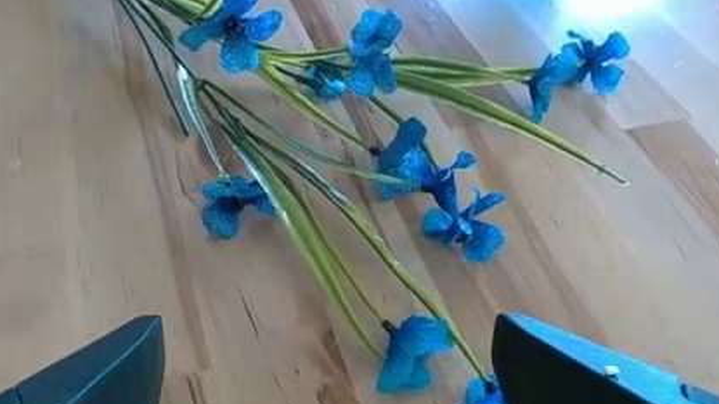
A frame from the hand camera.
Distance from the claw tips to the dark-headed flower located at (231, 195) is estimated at 126 mm.
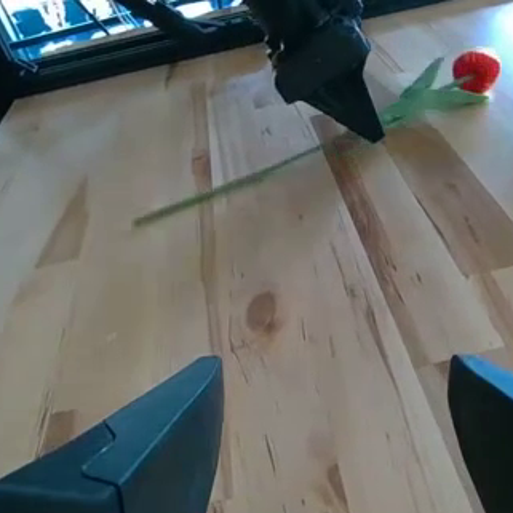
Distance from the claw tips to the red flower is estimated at 389 mm.
